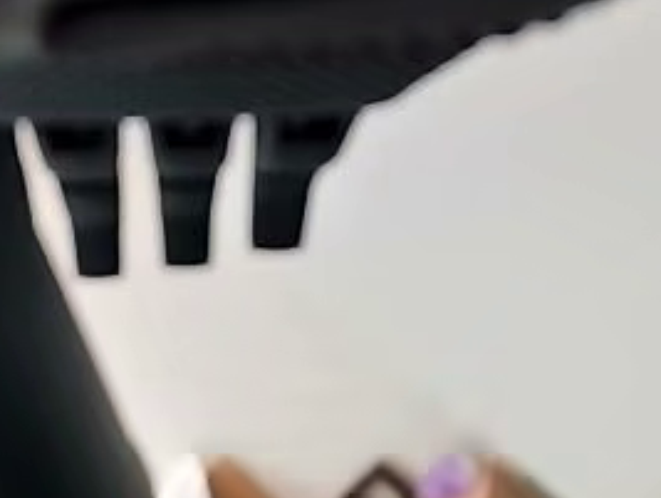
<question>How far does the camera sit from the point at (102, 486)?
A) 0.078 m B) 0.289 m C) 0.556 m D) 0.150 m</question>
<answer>A</answer>
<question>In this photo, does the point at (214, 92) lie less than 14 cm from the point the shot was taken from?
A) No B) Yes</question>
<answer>B</answer>
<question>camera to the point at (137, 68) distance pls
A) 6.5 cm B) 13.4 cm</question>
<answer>A</answer>
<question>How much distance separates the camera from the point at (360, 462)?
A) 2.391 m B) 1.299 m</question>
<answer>B</answer>
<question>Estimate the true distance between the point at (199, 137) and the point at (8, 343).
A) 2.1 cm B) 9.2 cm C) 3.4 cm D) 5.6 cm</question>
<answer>D</answer>
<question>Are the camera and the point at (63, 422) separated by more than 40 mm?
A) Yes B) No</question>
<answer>A</answer>
